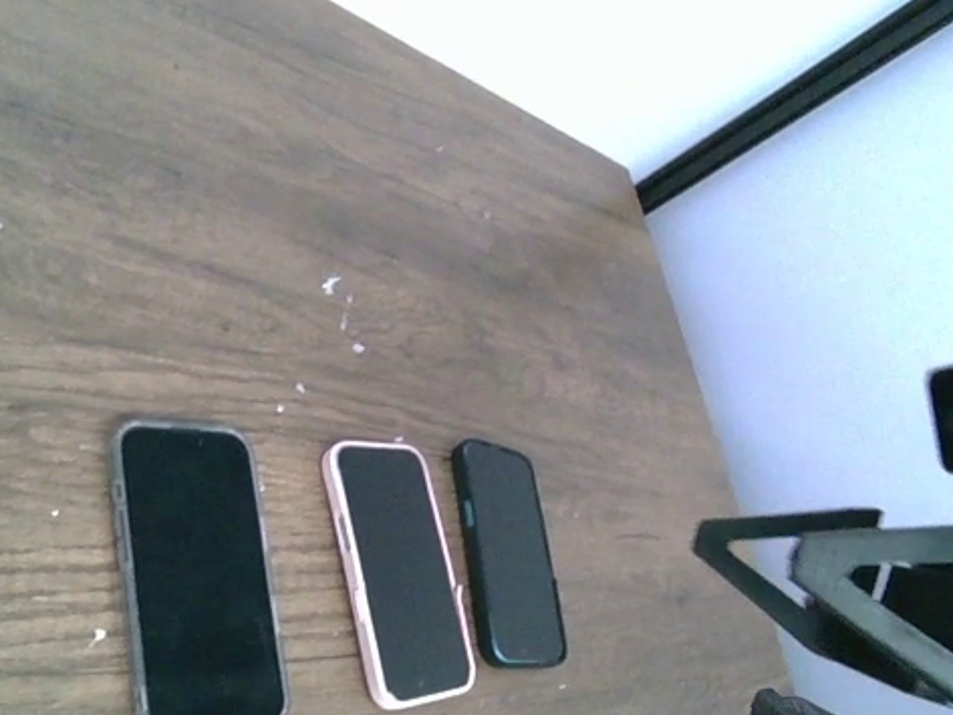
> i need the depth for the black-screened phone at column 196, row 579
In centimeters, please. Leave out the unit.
37.2
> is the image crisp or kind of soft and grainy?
kind of soft and grainy
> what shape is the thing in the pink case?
a rectangle with rounded corners
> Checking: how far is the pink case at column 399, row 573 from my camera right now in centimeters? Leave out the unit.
45.1
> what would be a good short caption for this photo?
three phones on a wooden table
